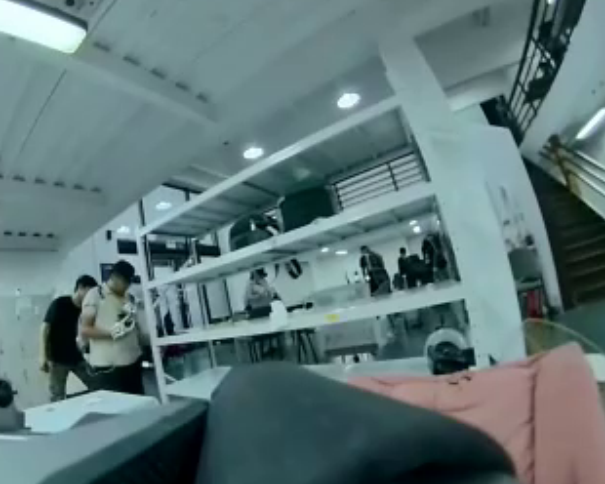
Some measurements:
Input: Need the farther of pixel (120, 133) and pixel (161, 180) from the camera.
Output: pixel (161, 180)
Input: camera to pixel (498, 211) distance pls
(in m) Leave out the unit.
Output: 3.29
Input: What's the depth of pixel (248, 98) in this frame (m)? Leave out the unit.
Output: 2.24
